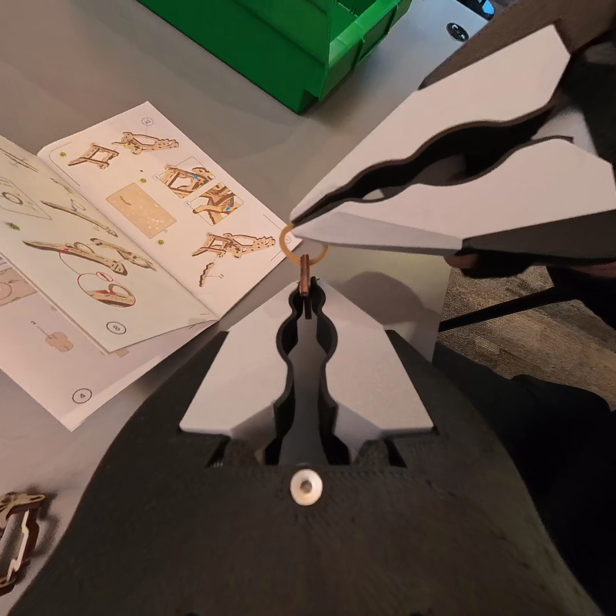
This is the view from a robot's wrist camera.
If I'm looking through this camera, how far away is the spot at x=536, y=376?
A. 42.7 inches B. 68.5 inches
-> A
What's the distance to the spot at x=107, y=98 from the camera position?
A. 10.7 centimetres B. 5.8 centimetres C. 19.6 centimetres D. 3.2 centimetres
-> C
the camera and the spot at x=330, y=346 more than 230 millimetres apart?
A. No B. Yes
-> A
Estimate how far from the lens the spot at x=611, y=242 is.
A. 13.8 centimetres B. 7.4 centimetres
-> B
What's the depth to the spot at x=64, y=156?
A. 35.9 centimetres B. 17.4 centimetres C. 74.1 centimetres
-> B
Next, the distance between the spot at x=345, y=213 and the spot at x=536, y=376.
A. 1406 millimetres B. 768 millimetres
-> A
